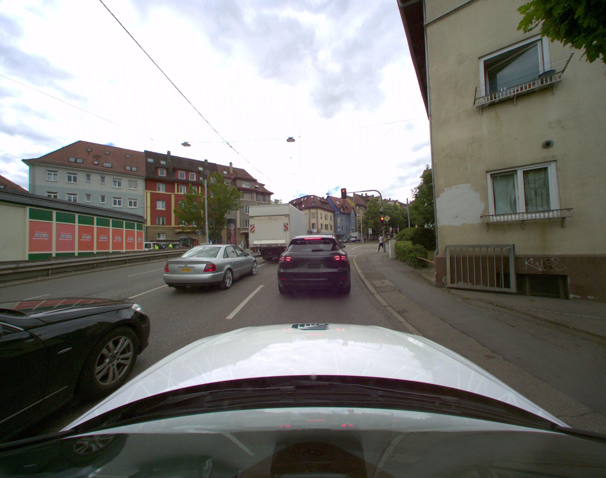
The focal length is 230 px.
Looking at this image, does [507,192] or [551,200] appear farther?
[507,192]

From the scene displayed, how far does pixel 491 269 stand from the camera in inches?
219

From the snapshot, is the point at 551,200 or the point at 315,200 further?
the point at 315,200

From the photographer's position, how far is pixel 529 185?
5.43 m

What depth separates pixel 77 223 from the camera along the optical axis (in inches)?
525

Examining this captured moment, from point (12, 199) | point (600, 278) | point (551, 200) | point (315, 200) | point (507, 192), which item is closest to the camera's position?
point (600, 278)

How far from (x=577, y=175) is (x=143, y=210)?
173 feet

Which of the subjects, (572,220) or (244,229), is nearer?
(572,220)

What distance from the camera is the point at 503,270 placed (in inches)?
215

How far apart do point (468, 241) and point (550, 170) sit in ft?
7.27

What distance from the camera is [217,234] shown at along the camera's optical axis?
99.1 ft

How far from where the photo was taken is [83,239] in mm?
13669

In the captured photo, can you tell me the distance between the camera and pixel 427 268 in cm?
812

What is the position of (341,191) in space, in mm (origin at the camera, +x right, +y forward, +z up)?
(3479, 22683, 4575)

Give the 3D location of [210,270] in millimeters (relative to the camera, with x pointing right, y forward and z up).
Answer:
(-2715, 6384, -902)

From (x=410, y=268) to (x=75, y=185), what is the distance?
169 ft

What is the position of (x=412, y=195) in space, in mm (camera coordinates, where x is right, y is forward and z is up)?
(7603, 16355, 3009)

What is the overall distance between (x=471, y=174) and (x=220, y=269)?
731 centimetres

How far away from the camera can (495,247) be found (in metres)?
5.51

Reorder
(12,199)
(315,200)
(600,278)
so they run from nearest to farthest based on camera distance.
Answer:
(600,278), (12,199), (315,200)

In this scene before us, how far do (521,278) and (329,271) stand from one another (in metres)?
4.67

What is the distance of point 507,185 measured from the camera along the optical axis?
5.68 m

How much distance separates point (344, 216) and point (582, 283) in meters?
75.8
